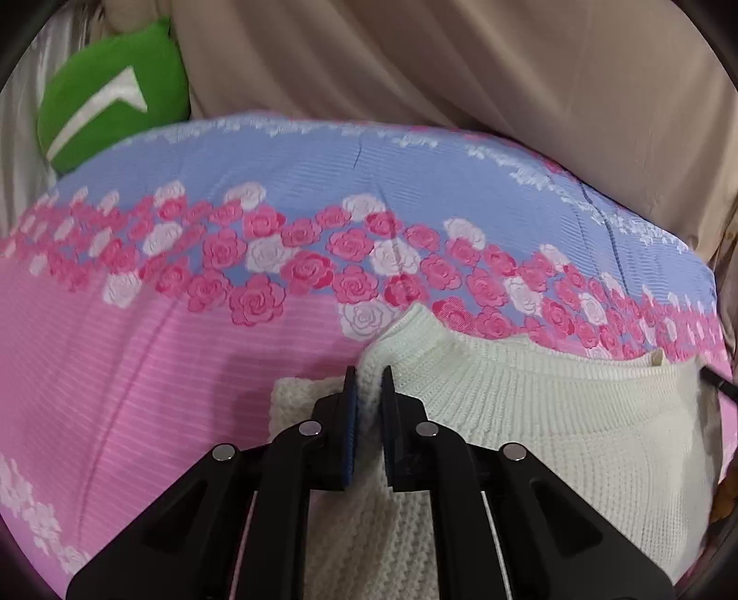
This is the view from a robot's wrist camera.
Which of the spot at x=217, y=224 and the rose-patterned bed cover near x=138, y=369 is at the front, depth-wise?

The rose-patterned bed cover near x=138, y=369, it seems.

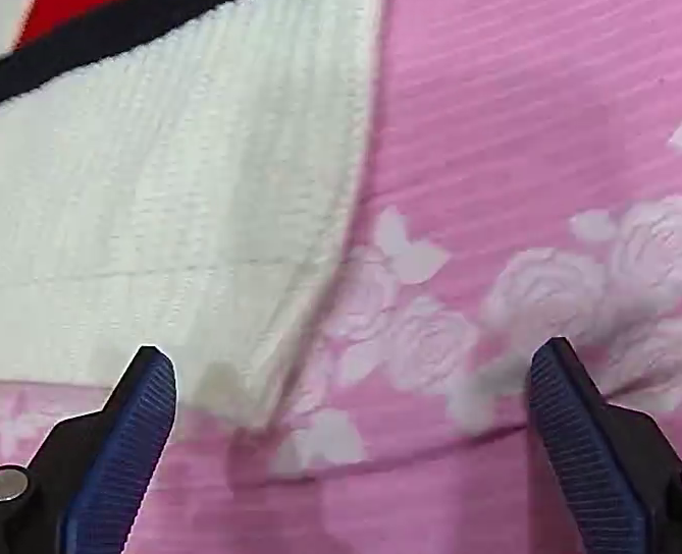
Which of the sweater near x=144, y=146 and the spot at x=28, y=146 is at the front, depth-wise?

The sweater near x=144, y=146, it seems.

